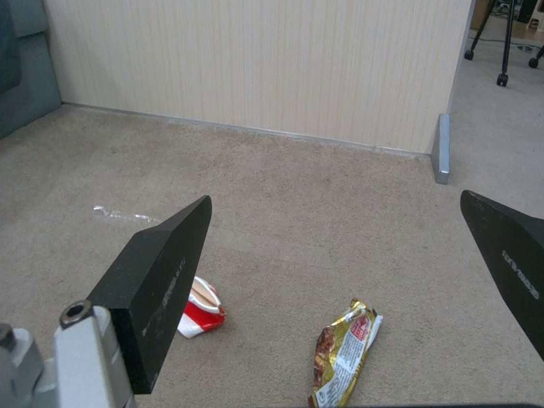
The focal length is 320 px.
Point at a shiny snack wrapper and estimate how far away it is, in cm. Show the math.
Position in the image: (344, 353)
Endpoints: (315, 345), (363, 366)
Apparent size = √((363 − 315)² + (366 − 345)²) = 52 px
Actual size ≈ 7.6 cm
Depth = focal length × actual size / apparent size = 320 × 7.6 / 52 = 46.8 cm
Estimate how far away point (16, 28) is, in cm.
87.1
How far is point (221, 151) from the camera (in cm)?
92.5
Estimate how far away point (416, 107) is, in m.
0.967
